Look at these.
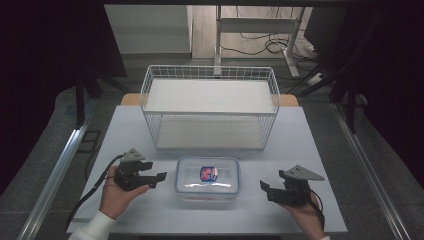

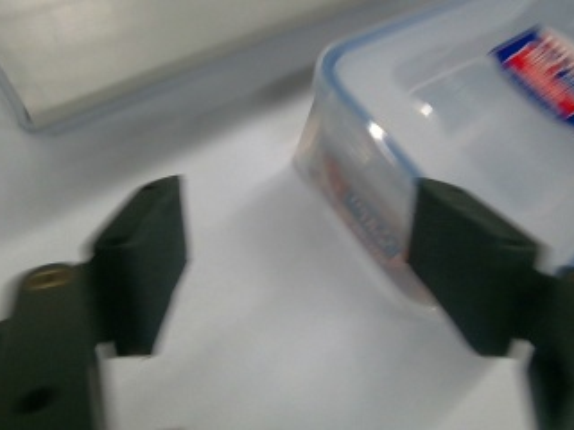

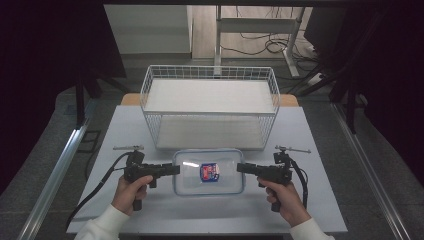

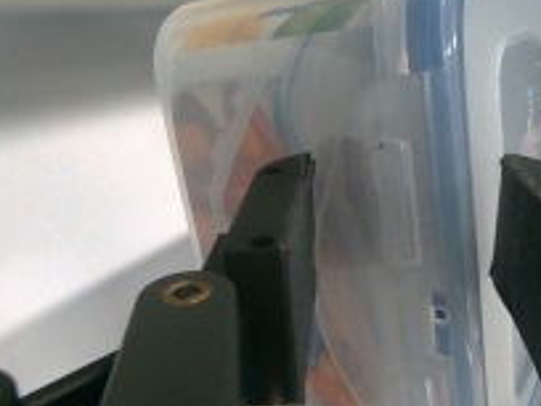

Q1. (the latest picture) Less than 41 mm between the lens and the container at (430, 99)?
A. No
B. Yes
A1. A

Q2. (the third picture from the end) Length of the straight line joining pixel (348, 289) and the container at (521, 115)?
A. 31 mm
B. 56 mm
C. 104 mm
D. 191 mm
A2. C

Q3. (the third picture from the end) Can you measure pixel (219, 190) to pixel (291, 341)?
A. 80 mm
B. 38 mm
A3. A

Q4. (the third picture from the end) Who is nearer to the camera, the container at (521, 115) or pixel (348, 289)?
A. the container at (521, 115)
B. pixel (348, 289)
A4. A

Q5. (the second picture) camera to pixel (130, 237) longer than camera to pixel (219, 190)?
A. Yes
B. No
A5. B

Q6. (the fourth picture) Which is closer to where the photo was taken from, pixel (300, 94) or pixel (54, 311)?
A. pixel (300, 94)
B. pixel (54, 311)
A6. A

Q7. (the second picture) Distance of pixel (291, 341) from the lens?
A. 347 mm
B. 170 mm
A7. B

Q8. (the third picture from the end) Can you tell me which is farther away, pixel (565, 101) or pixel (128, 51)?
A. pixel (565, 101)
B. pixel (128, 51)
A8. B

